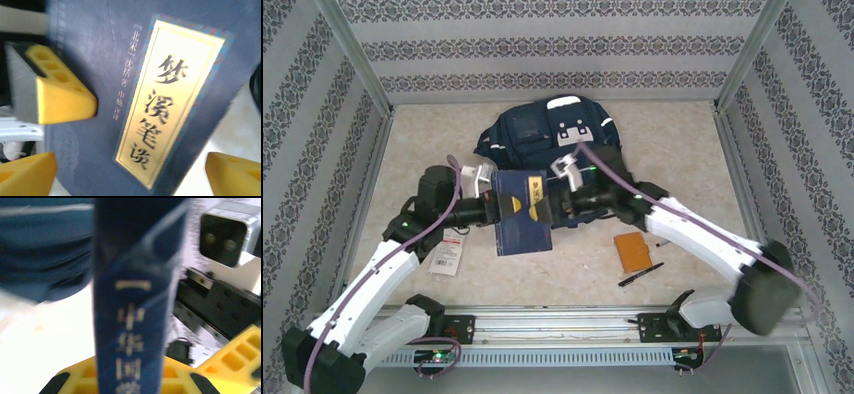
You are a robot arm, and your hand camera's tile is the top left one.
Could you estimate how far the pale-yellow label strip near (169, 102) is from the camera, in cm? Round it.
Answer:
8
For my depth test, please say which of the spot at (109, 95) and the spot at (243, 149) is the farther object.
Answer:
spot at (243, 149)
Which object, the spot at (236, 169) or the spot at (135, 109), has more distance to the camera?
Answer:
spot at (135, 109)
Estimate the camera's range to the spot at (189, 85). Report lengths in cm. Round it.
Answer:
8
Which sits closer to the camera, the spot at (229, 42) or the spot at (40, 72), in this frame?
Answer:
spot at (229, 42)
